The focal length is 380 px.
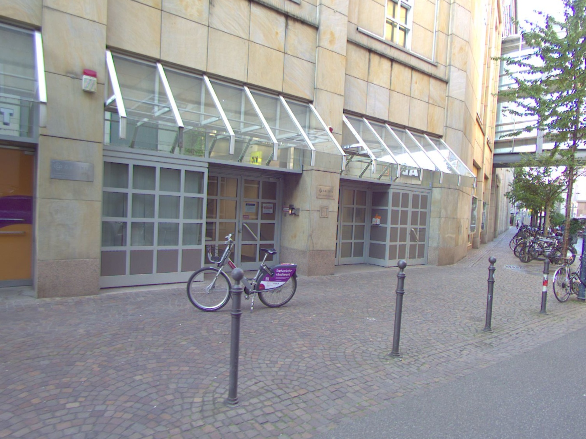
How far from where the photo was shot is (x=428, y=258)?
12.2 meters

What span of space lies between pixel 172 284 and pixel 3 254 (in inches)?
109

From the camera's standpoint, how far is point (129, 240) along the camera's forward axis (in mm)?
6796

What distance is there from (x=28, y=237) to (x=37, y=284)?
1137mm

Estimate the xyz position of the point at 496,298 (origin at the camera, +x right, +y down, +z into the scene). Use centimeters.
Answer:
(400, 149, 761)

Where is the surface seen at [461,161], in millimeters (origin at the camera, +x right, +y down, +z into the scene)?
(5797, -1912, 13376)

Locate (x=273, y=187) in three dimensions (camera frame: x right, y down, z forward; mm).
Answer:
(-467, -766, 9493)

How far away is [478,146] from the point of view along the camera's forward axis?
18.8m

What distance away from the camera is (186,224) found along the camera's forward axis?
24.8 ft

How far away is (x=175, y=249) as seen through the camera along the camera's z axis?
23.8ft

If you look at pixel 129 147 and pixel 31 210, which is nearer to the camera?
pixel 31 210

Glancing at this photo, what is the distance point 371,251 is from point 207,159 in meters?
5.95

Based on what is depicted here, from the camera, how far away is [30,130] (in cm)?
574

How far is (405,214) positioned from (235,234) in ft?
18.0

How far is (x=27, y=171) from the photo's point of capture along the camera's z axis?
20.7ft

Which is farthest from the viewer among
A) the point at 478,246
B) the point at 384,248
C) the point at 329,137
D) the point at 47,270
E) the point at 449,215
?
the point at 478,246

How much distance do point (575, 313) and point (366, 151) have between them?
5.57 meters

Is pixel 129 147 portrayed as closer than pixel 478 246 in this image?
Yes

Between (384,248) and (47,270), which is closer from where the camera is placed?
(47,270)

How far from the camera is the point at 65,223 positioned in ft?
19.1

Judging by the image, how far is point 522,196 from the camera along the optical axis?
98.0ft

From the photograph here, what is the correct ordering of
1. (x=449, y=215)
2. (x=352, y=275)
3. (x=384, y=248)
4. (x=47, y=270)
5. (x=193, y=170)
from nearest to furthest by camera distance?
(x=47, y=270) → (x=193, y=170) → (x=352, y=275) → (x=384, y=248) → (x=449, y=215)

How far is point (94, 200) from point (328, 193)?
5.04 meters
